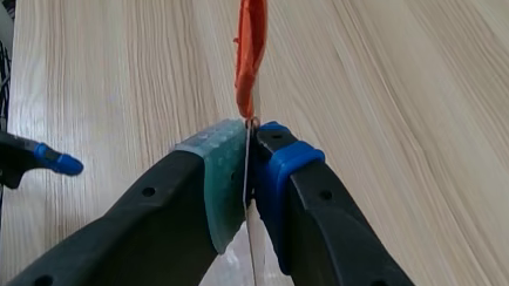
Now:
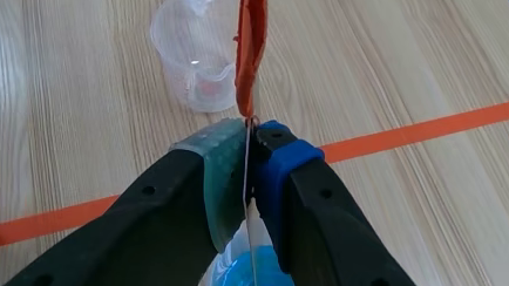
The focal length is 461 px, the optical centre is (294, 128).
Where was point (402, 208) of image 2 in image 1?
out of view
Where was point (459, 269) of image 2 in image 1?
out of view
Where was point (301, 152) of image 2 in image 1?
on the gripper
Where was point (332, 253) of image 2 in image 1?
on the gripper
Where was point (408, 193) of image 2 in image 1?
out of view
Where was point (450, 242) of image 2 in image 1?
out of view
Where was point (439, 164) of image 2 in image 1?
out of view
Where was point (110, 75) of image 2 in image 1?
out of view
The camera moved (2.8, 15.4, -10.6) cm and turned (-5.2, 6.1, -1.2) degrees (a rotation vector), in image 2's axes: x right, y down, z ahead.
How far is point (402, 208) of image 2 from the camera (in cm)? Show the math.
Same point in image 1: out of view, so can't triangulate
Estimated depth ≈ 42.8 cm
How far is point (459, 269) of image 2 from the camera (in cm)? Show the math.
Same point in image 1: out of view, so can't triangulate
Estimated depth ≈ 40.6 cm
